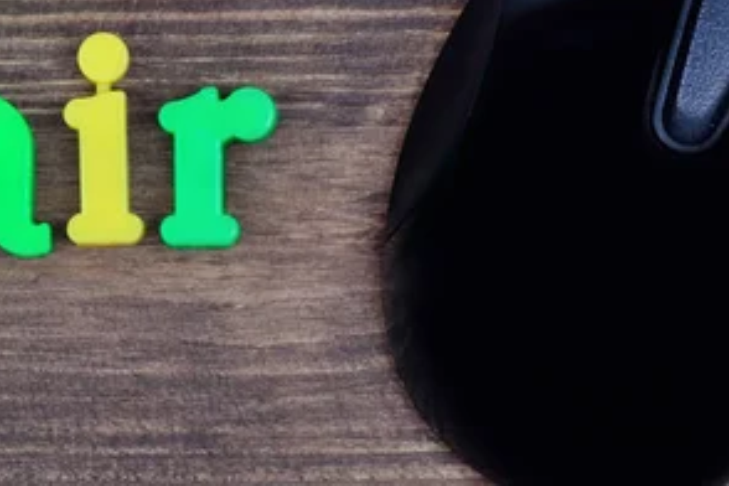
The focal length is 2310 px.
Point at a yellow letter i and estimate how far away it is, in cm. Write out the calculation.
Location: (102, 150)
Opposite edges: (100, 33), (105, 246)
Apparent size = sqrt((105 - 100)**2 + (246 - 33)**2) = 213 px
Actual size ~ 2.7 cm
Depth = focal length * actual size / apparent size = 2310 * 2.7 / 213 = 29.3 cm
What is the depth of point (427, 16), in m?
0.293
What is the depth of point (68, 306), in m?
0.295
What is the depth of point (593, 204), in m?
0.269
